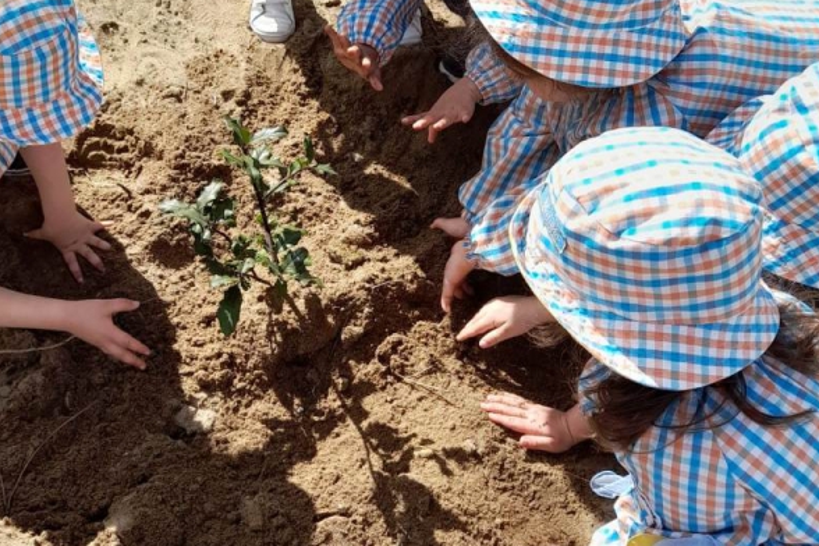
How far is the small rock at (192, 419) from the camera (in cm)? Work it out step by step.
Edges: (174, 417), (215, 423)
Real size ≈ 11.5 cm
Size in the image = sqrt((215 - 174)^2 + (423 - 417)^2) = 41 px
Focal length ≈ 910 px
Depth = focal length * real size / size in the image = 910 * 11.5 / 41 = 255.2 cm
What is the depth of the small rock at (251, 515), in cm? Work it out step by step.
Edges: (248, 495), (257, 530)
Real size ≈ 9.2 cm
Size in the image = sqrt((257 - 248)^2 + (530 - 495)^2) = 36 px
Depth = focal length * real size / size in the image = 910 * 9.2 / 36 = 232.6 cm
